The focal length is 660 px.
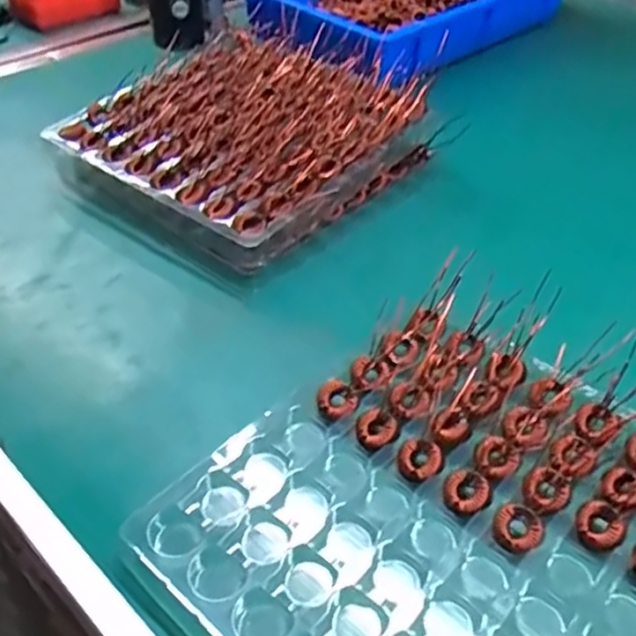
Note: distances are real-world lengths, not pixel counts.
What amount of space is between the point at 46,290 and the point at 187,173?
159mm

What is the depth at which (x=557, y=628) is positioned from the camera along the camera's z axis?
348 millimetres

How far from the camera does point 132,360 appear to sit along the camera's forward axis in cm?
49.1

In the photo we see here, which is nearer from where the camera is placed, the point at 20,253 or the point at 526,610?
the point at 526,610

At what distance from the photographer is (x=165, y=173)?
599 millimetres

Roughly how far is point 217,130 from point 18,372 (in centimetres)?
29.8

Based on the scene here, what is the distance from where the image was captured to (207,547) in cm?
36.0

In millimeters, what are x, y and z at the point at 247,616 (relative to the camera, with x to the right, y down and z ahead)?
(-36, 155, 345)

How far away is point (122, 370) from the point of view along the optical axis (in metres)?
0.481

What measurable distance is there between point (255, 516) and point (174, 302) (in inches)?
8.80

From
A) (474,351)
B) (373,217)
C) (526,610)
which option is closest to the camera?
(526,610)

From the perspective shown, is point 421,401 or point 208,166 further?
point 208,166

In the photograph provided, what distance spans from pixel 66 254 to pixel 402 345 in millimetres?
307

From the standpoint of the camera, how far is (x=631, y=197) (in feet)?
1.977

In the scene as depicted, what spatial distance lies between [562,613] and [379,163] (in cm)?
42.0

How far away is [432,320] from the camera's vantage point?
19.57 inches

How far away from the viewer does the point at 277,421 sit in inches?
16.89

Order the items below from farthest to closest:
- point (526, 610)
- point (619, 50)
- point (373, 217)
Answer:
point (619, 50) → point (373, 217) → point (526, 610)

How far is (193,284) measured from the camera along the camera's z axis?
1.833 ft

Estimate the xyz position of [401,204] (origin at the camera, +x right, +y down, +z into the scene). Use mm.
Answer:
(79, -107, 630)

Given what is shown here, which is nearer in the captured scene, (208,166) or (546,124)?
(208,166)

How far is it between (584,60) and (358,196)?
48.5 centimetres

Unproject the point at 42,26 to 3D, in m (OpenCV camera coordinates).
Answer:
(-0.425, -0.450, 1.026)
